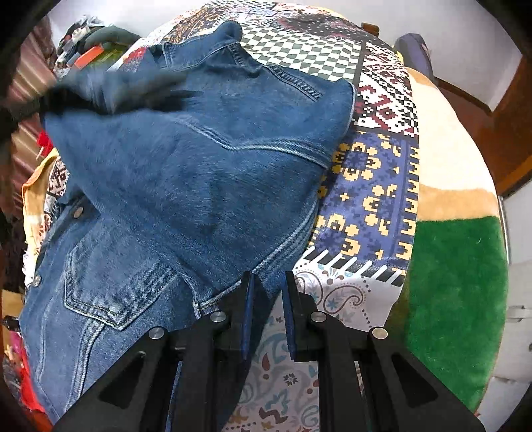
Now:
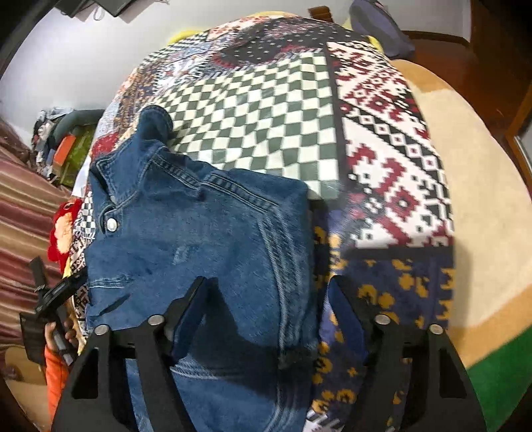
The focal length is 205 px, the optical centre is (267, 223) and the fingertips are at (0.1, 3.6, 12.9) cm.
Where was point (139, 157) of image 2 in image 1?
[216, 42]
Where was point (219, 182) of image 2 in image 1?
[275, 70]
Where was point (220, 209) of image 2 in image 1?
[269, 83]
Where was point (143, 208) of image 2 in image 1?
[196, 76]
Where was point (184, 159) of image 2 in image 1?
[248, 56]
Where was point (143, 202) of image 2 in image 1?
[199, 72]
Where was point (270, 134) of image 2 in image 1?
[312, 65]
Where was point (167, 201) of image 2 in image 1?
[224, 73]
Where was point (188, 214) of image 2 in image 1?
[237, 85]
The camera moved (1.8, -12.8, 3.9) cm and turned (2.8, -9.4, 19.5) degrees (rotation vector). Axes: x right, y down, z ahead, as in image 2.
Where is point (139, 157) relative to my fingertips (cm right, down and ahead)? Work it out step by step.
Same point in image 1: (216, 42)
Lens distortion: too large to triangulate
Depth ≈ 16.5 cm
Right of the camera ≈ -12.7 cm
Down from the camera ≈ -6.5 cm
From the fingertips = (right, down, depth) - fingertips = (-12.7, -6.5, 16.5) - (0.1, 3.6, 12.9) = (-12.8, -10.1, 3.6) cm
Between the fingers? no
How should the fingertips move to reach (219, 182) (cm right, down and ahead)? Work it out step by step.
Same point in image 1: (275, 70)
Lens distortion: too large to triangulate
Depth ≈ 14.9 cm
Right of the camera ≈ -3.6 cm
Down from the camera ≈ -3.1 cm
From the fingertips = (right, down, depth) - fingertips = (-3.6, -3.1, 14.9) - (0.1, 3.6, 12.9) = (-3.7, -6.7, 2.0) cm
Between the fingers? no
